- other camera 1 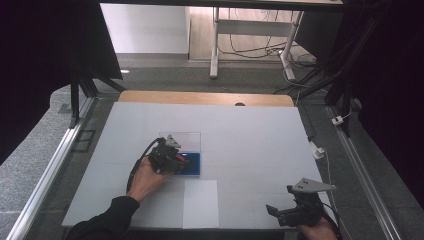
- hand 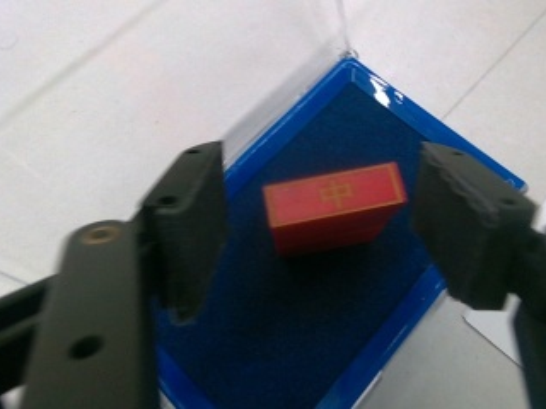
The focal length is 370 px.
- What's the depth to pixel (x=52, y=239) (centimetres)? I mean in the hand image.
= 14.8
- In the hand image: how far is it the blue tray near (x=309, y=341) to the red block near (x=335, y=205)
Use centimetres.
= 5.1
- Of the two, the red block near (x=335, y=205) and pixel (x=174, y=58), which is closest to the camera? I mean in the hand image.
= red block near (x=335, y=205)
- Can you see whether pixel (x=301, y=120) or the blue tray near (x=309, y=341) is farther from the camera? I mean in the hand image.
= pixel (x=301, y=120)
